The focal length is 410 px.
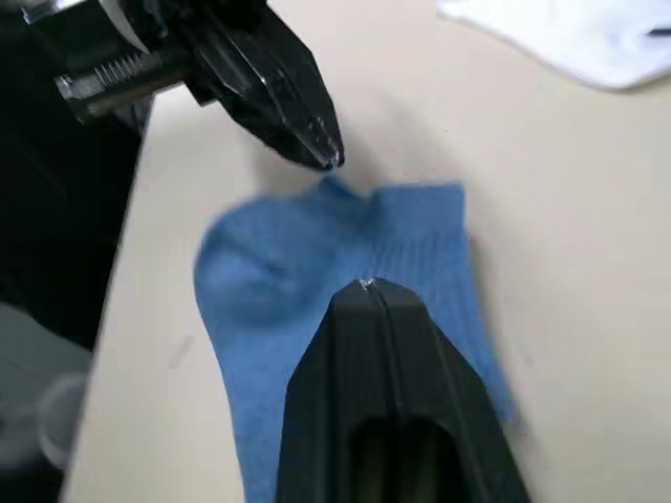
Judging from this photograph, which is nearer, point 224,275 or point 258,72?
point 258,72

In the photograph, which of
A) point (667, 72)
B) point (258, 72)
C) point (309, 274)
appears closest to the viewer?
point (258, 72)

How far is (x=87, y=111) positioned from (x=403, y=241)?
129 millimetres

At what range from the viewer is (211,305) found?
0.160m

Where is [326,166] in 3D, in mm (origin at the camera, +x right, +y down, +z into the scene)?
(-3, -26, 128)

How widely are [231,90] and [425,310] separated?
0.324 ft

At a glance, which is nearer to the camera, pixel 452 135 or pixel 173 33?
pixel 173 33

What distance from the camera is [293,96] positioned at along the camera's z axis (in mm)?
127

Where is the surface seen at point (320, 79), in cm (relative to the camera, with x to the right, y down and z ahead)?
(-0.5, -5.5, 13.1)

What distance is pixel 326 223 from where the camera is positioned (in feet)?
0.541

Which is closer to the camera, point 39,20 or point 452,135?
point 39,20

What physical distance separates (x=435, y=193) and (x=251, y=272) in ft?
0.272

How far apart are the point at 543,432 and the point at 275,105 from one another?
0.406ft

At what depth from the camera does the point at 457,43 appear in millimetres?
271

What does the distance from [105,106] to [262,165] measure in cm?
9.7

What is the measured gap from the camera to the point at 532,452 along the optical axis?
0.367 feet

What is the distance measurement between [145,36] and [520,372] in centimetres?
17.3

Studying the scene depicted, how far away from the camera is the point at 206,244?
0.178 meters

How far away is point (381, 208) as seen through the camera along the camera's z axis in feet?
0.569

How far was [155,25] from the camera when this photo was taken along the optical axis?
14.8 cm

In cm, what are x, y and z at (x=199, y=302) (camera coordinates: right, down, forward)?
(-5.4, 2.1, 16.3)

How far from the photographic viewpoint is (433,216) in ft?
0.540

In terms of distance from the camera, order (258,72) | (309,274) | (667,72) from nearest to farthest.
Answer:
(258,72) < (309,274) < (667,72)
